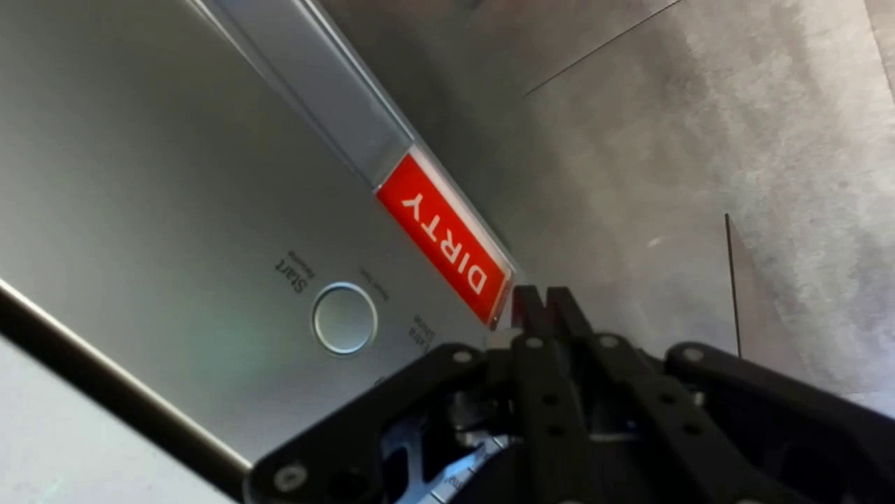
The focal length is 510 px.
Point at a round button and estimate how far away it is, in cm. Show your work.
Pixel: (344, 320)
Opposite edges: (344, 282), (344, 355)
Span in pixels = 355 − 282 = 73 px
Actual span ≈ 2.2 cm
Depth = focal length × actual span ÷ span in pixels = 510 × 2.2 ÷ 73 = 15.4 cm
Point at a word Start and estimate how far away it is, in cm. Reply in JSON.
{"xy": [290, 276], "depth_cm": 15.0}
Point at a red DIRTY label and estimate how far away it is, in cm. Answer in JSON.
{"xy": [445, 239], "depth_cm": 21.2}
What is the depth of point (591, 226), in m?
0.91
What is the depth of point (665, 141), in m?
0.78
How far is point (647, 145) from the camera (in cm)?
79.0
